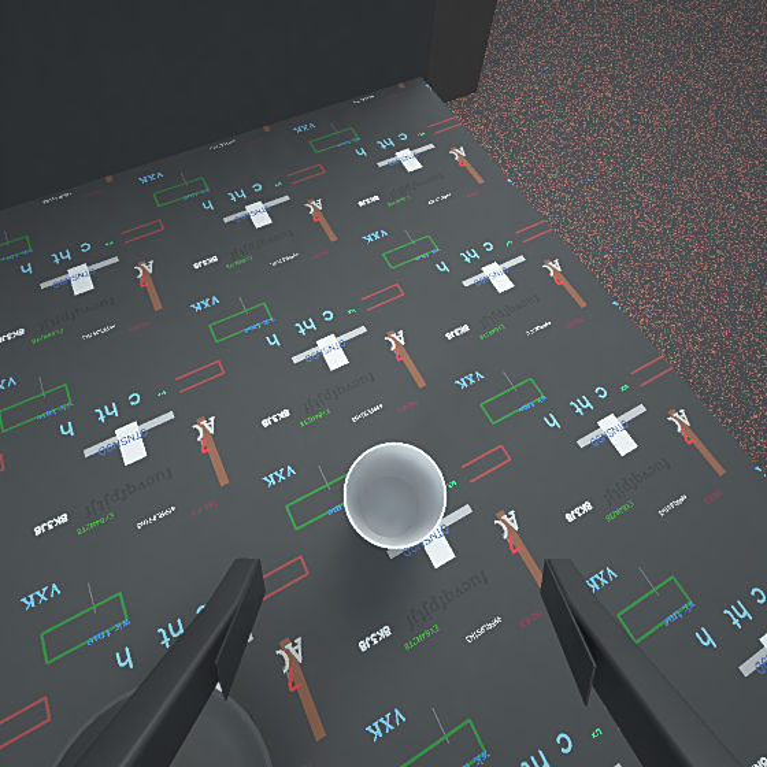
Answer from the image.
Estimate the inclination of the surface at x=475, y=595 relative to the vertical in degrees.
90 deg

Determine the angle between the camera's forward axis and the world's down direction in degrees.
22 deg

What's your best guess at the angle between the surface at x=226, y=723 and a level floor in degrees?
38 deg

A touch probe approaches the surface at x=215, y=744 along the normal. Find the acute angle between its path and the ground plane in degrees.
86 deg

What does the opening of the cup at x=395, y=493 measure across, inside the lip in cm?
7.0 cm

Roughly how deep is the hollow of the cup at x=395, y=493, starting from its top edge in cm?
9.7 cm

